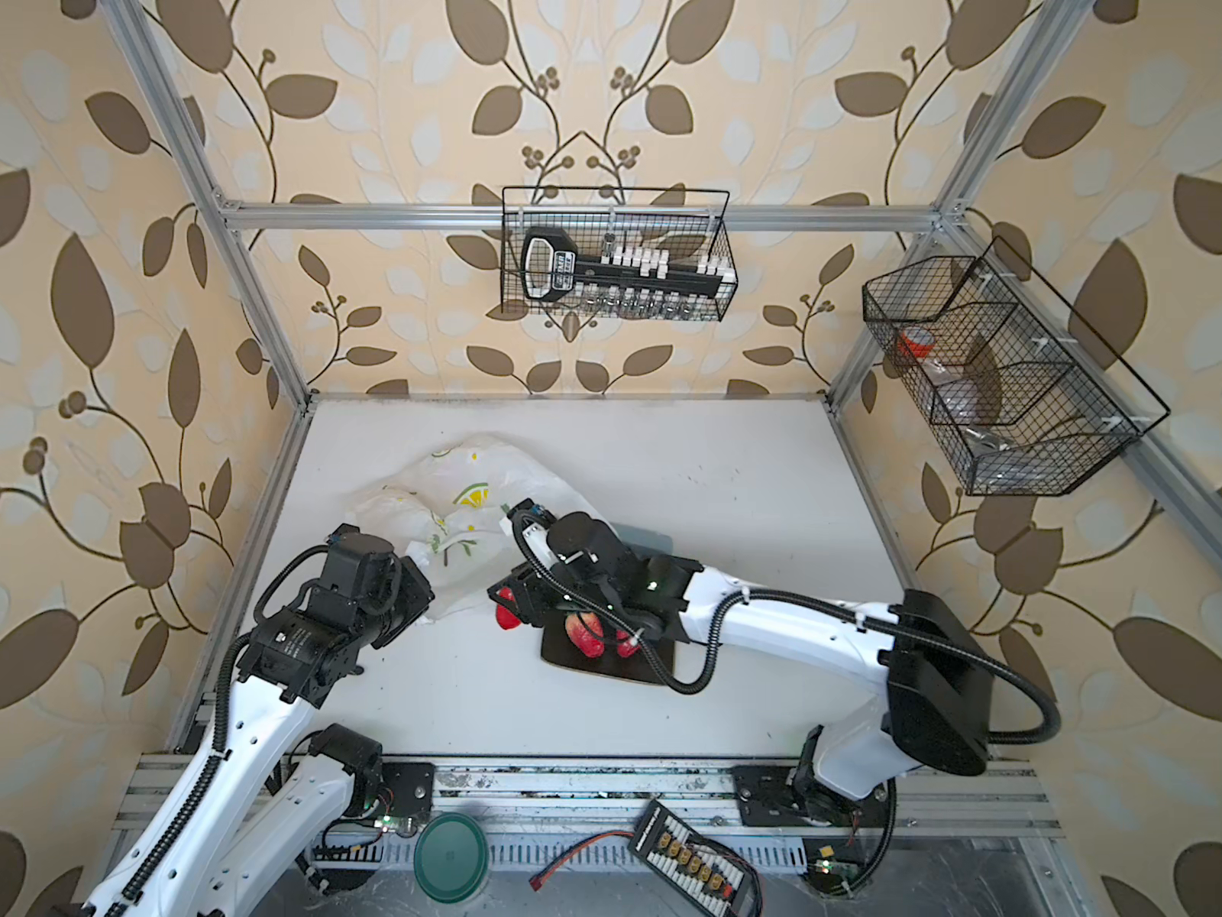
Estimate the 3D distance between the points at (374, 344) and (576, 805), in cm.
88.8
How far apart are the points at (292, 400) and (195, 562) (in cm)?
45.1
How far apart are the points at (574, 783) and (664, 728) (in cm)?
15.4
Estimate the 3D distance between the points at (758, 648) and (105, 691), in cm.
79.3
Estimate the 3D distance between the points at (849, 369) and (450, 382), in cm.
84.8
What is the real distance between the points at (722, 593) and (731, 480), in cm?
59.0
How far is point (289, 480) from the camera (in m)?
1.104
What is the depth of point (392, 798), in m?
0.743
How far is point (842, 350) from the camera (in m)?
1.162
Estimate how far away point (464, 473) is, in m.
1.022
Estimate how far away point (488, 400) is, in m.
1.228
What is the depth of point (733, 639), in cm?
52.9
